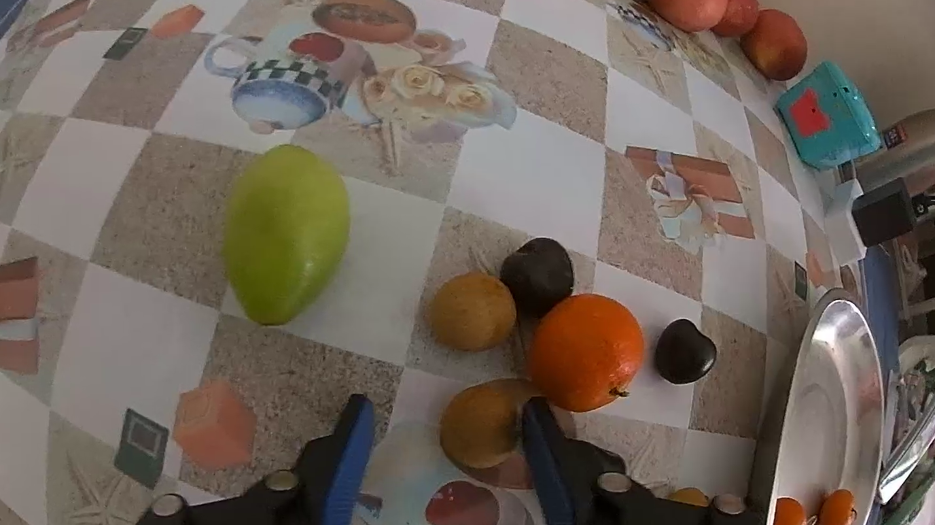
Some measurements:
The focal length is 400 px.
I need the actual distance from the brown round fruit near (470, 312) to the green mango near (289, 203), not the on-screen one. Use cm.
Somewhere around 6.1cm.
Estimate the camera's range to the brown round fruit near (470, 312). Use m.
Looks like 0.120m.
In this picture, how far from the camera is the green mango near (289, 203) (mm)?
I'd estimate 100mm.
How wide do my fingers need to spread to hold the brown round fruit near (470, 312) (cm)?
2.7cm wide.
